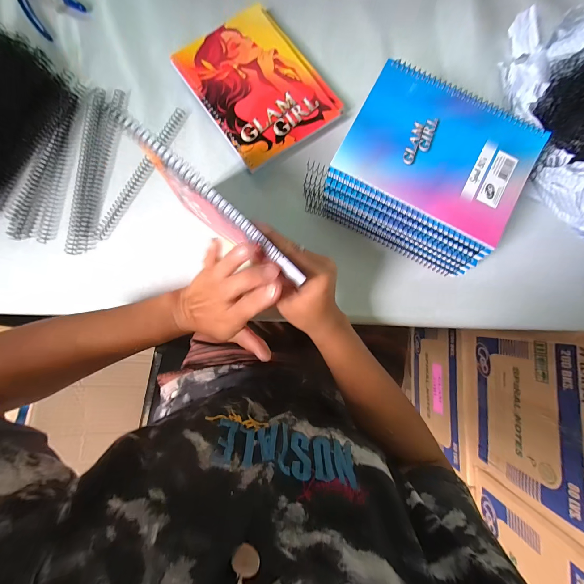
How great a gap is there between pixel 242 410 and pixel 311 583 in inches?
6.05

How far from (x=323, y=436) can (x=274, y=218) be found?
261mm

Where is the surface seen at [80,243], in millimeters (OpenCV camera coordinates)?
(-275, -63, 368)

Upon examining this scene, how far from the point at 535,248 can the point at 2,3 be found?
82.5 centimetres

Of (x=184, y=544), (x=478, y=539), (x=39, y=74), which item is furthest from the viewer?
(x=39, y=74)

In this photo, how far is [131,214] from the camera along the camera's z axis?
1.260 ft

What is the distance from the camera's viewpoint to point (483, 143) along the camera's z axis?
312 mm

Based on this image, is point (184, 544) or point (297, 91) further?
point (297, 91)

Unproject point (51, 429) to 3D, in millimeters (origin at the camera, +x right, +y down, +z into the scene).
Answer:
(-410, 235, 482)

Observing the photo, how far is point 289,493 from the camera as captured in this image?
21.5 centimetres

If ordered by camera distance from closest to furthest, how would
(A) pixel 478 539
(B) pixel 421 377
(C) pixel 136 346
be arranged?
(A) pixel 478 539
(C) pixel 136 346
(B) pixel 421 377

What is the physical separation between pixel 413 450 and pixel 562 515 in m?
0.402

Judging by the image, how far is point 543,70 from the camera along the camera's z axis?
1.209 feet

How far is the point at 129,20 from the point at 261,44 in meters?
0.199

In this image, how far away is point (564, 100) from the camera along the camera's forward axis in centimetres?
36.6

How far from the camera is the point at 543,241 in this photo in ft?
1.260

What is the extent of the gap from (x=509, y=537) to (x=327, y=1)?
1.026 meters

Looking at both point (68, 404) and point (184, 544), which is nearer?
point (184, 544)

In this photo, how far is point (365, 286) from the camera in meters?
0.378

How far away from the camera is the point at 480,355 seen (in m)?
0.669

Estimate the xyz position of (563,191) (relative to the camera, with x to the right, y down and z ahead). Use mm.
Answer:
(327, -121, 341)

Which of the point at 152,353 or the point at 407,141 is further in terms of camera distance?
the point at 152,353

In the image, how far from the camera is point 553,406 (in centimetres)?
48.2
